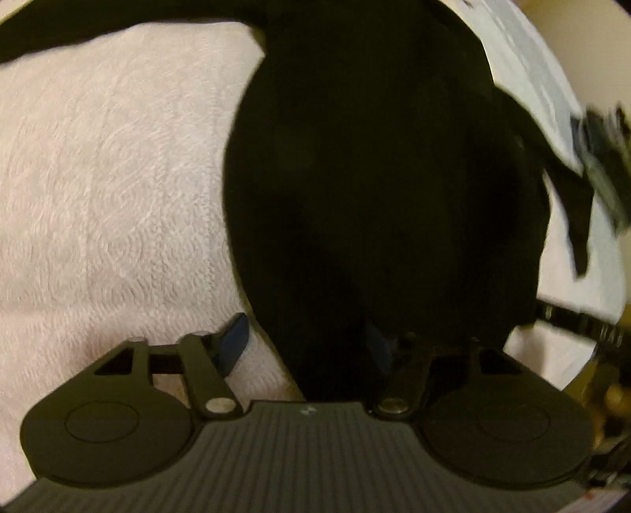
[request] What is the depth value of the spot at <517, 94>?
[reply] 37.2 cm
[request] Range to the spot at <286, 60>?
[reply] 18.5 cm
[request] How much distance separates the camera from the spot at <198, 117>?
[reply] 16.5 cm
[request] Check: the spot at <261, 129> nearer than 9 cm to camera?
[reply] No
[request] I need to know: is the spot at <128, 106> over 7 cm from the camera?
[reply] Yes
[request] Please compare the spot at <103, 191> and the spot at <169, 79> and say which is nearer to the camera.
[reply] The spot at <103, 191>
